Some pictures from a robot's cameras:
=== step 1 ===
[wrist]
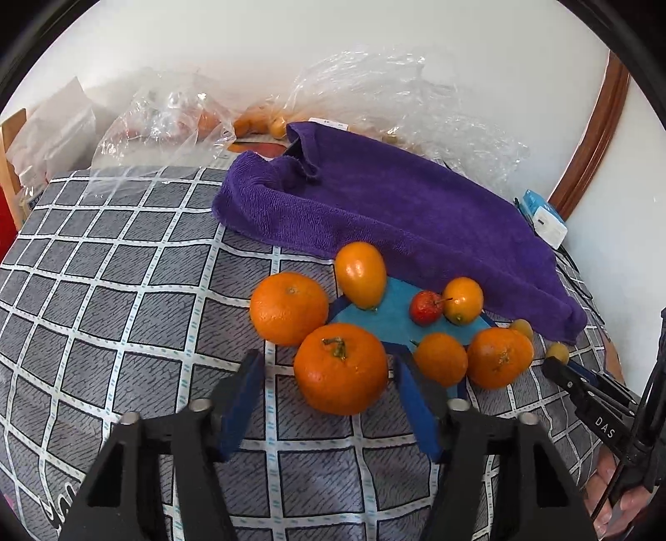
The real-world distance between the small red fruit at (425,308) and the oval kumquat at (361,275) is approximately 5 centimetres.
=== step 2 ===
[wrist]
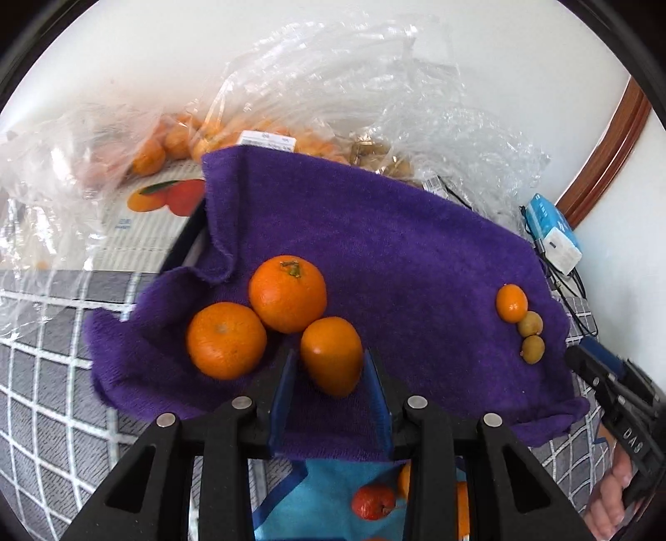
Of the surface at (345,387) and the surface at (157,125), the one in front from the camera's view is the surface at (345,387).
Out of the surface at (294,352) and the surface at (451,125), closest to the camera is the surface at (294,352).
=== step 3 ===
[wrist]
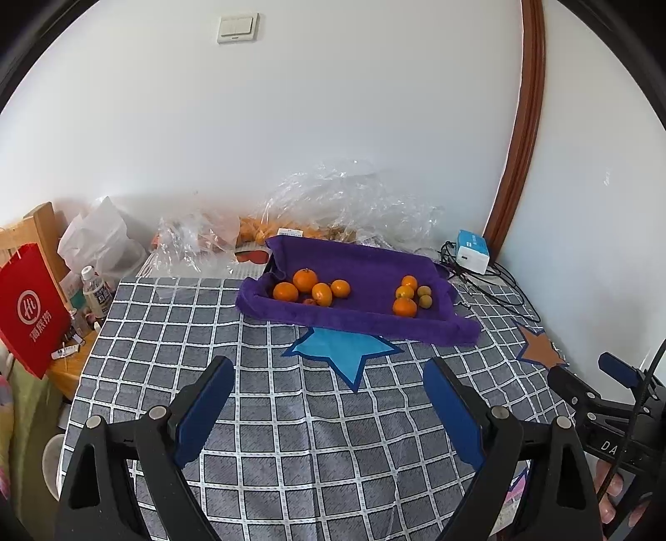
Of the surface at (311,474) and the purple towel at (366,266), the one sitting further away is the purple towel at (366,266).
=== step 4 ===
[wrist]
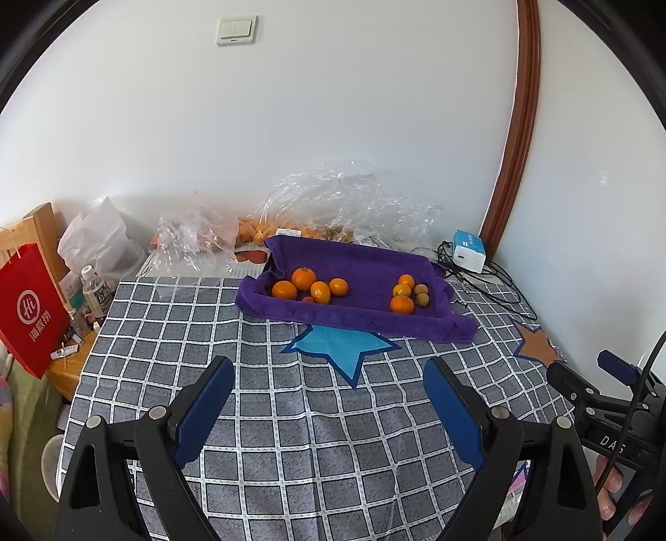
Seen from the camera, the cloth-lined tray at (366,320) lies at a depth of 38 centimetres.
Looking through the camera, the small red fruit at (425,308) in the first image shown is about 15 centimetres away.
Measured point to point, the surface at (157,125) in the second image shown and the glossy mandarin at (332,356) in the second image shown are 25 centimetres apart.
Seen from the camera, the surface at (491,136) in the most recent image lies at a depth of 54 centimetres.
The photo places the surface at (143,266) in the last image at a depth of 45 centimetres.
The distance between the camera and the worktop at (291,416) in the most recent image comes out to 27 centimetres.
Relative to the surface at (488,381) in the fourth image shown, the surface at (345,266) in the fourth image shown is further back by 19 centimetres.
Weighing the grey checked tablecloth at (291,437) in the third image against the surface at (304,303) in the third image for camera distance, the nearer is the grey checked tablecloth at (291,437) in the third image.
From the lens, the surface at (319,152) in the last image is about 55 centimetres away.
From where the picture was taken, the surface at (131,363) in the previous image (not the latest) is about 27 centimetres away.
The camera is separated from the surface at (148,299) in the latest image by 36 centimetres.
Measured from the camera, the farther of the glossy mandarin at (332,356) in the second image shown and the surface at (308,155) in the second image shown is the surface at (308,155) in the second image shown.
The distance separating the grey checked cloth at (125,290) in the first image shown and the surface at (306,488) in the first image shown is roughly 15 centimetres.
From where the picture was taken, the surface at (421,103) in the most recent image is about 49 centimetres away.
